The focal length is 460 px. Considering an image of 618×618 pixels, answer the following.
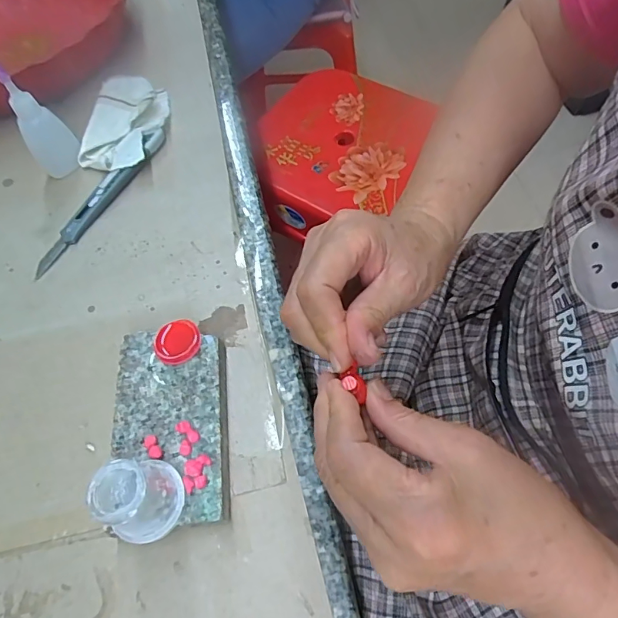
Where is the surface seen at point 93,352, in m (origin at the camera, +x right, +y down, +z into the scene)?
(-0.139, 0.028, 0.295)

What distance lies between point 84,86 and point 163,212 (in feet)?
0.583

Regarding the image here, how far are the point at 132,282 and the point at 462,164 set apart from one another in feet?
0.777

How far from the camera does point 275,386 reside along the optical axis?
0.278 metres

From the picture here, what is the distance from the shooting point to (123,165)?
0.360 meters

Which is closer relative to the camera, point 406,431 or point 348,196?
point 406,431

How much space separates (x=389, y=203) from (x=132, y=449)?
50.8cm

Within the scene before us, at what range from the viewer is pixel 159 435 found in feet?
0.818

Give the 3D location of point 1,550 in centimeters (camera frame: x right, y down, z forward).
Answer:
(-16.5, 12.9, 24.5)

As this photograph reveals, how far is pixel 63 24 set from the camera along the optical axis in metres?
0.506

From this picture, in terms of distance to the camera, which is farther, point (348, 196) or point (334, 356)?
point (348, 196)

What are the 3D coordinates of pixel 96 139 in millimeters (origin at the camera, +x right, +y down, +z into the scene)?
(-176, -140, 379)

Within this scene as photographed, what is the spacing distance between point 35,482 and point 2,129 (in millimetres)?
316

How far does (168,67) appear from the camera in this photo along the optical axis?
0.441 metres

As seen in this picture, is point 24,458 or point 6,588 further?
point 24,458

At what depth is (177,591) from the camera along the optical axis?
23.1 cm

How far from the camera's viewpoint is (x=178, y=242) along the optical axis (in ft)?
1.099

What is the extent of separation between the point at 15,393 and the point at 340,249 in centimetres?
22.4

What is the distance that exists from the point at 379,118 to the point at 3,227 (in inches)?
22.82

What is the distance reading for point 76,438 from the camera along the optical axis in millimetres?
271

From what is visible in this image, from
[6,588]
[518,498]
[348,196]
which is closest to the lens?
[518,498]

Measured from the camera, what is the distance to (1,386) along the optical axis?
28.9 cm

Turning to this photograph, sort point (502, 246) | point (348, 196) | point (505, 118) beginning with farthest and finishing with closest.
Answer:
point (348, 196)
point (502, 246)
point (505, 118)
